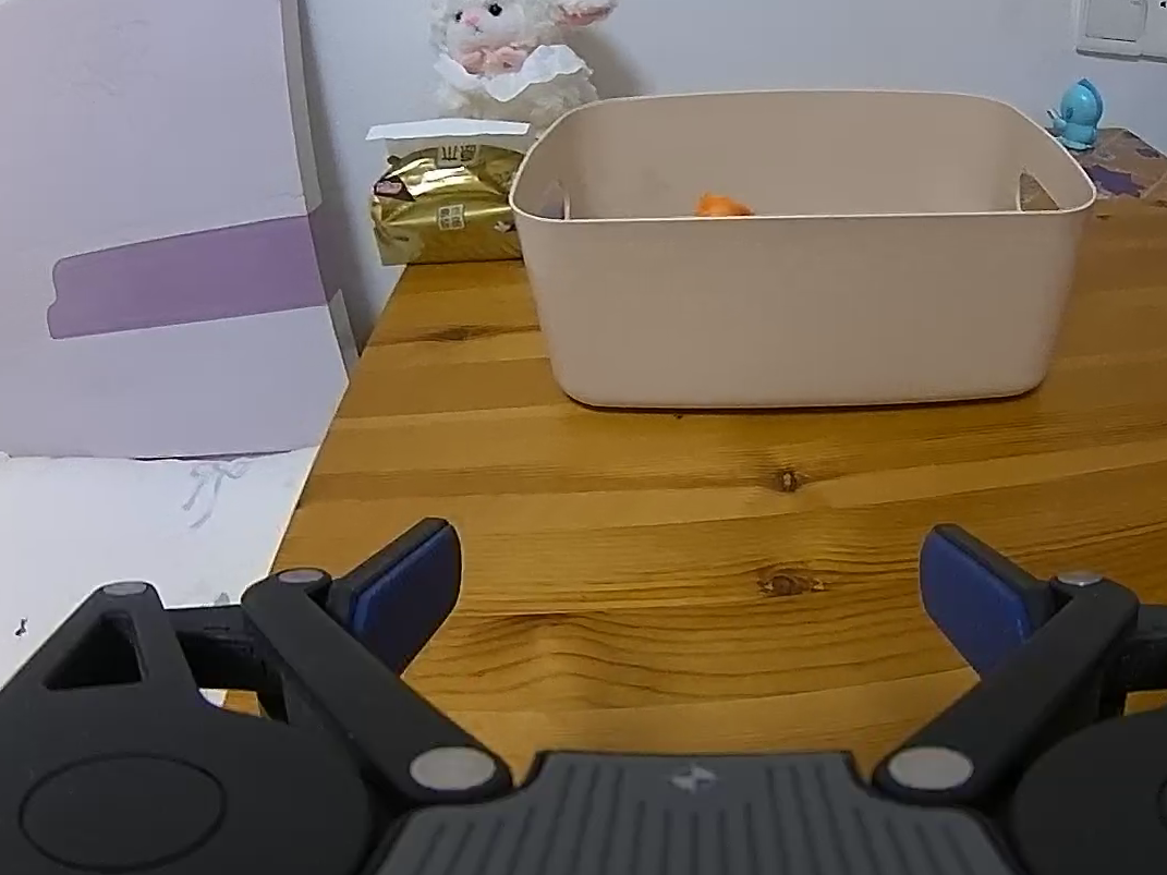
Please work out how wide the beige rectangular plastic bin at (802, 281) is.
about 26.9 cm
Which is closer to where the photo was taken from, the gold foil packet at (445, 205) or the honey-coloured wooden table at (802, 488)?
the honey-coloured wooden table
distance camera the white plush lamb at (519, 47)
about 63.9 cm
